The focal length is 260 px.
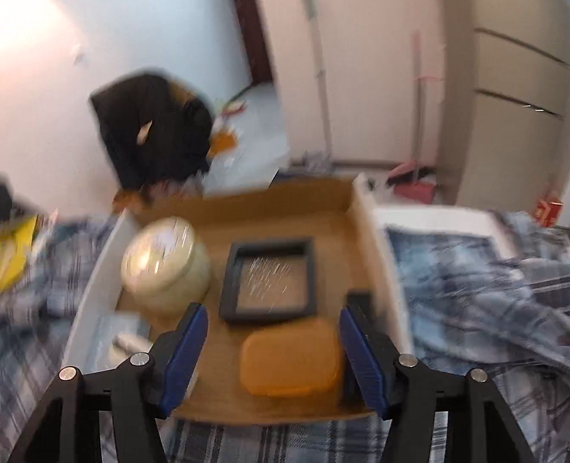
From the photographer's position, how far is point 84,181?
1405 mm

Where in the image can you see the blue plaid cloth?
(508, 297)

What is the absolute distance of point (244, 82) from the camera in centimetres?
360.8

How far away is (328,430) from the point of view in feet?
0.421

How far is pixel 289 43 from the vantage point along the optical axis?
115.6 cm

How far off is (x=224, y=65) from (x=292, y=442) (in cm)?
385.7

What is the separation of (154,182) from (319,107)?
103.9 centimetres

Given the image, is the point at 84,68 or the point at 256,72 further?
the point at 256,72

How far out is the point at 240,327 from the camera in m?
0.185

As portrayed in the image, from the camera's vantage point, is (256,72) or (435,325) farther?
(256,72)

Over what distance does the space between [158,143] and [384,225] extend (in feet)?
4.127

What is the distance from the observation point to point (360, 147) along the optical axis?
59.00 inches

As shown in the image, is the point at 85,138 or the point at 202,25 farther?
the point at 202,25

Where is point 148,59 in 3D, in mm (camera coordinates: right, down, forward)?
(-1199, -1567, 1756)

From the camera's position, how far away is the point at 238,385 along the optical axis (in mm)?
155

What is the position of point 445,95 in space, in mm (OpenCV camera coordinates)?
(862, -727, 1068)

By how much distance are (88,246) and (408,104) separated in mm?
1516

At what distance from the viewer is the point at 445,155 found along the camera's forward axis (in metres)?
1.198
